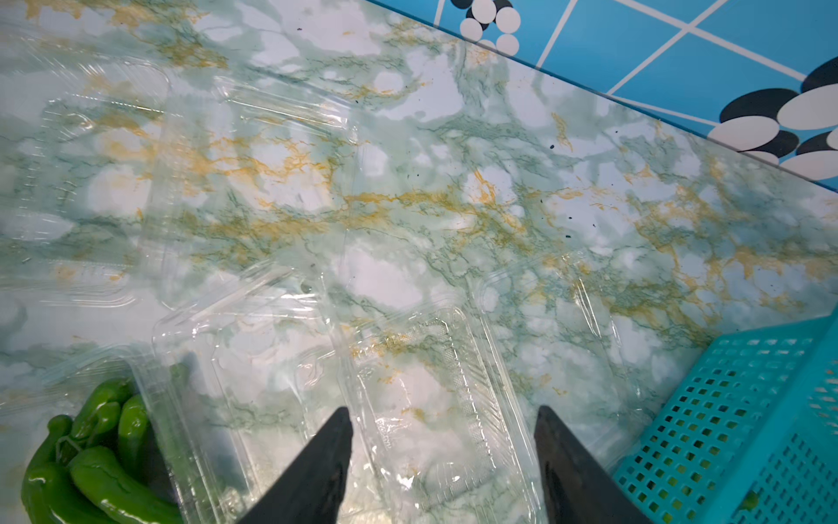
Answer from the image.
Let me know if the teal basket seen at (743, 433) or the green pepper seen at (135, 426) is nearer to the fingertips. the teal basket
